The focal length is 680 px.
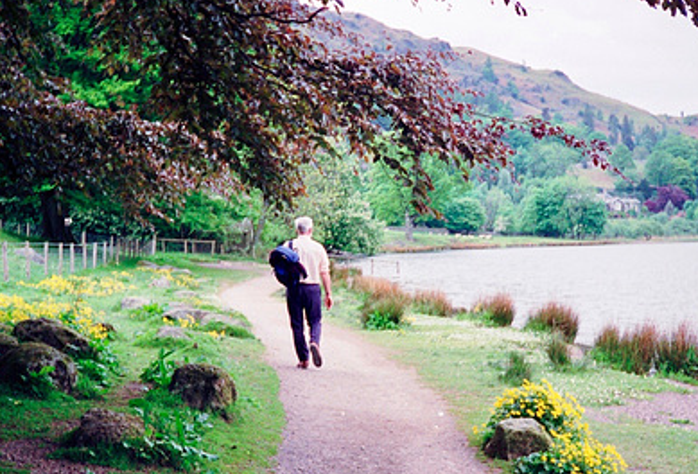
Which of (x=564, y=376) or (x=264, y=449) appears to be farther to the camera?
(x=564, y=376)

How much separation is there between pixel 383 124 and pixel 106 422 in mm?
3583

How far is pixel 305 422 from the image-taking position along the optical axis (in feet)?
27.4

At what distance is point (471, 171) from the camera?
20.1ft

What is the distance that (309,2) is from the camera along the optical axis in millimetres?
6137

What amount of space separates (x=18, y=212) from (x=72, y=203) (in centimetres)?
766

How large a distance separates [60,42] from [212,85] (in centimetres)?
521

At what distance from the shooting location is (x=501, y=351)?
49.4 ft

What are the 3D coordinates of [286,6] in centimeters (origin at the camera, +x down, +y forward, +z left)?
(-213, 644, 58)

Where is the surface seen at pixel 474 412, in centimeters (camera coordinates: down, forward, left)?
(256, 973, -184)

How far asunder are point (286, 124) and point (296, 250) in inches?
168

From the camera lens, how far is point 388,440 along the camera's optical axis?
313 inches

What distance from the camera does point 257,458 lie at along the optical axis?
260 inches

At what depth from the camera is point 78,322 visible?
10457 millimetres

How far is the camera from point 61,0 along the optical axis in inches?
262

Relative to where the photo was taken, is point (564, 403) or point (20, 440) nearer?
point (20, 440)

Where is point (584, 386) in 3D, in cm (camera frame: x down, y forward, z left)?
(273, 1211, -429)

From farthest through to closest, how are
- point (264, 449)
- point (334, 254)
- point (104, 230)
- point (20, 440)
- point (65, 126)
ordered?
point (334, 254) → point (104, 230) → point (65, 126) → point (264, 449) → point (20, 440)

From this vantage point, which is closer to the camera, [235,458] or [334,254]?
[235,458]

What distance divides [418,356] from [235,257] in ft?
124

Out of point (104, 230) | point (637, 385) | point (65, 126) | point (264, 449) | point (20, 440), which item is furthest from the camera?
point (104, 230)

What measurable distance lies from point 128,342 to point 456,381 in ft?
18.7

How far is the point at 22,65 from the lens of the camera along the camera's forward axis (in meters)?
9.44
